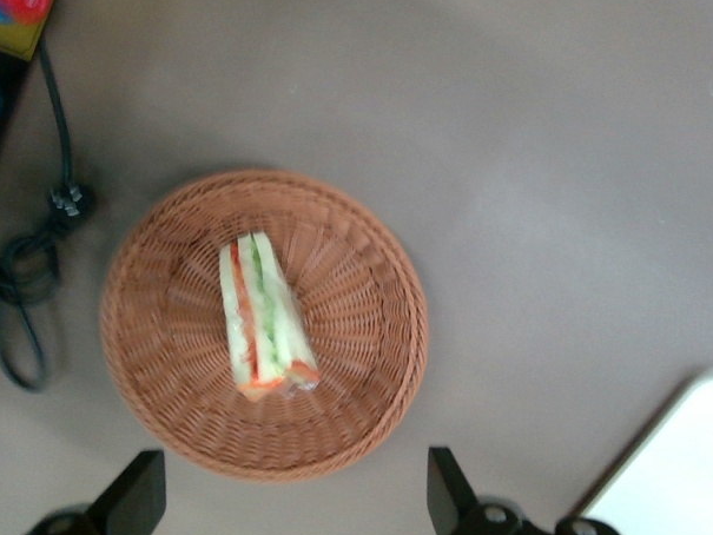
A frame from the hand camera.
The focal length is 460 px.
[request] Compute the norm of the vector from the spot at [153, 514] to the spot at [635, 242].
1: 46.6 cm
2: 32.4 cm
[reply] 1
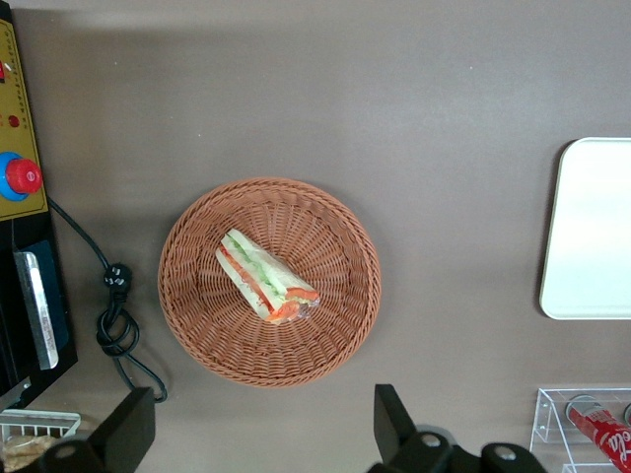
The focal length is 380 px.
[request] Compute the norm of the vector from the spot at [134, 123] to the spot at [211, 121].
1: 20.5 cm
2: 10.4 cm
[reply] 2
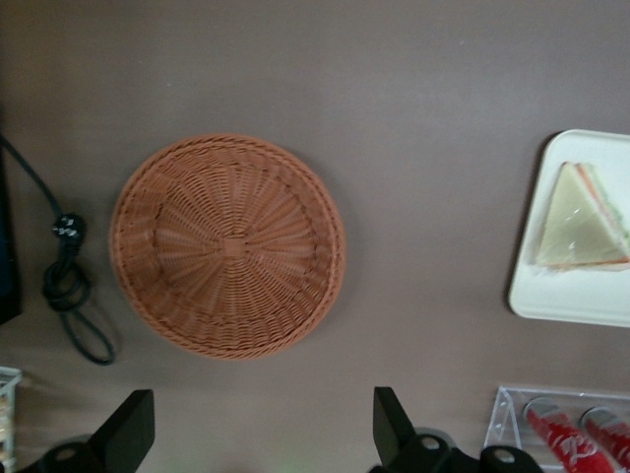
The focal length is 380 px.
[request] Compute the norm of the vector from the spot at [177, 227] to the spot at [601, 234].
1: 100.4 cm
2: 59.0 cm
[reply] 2
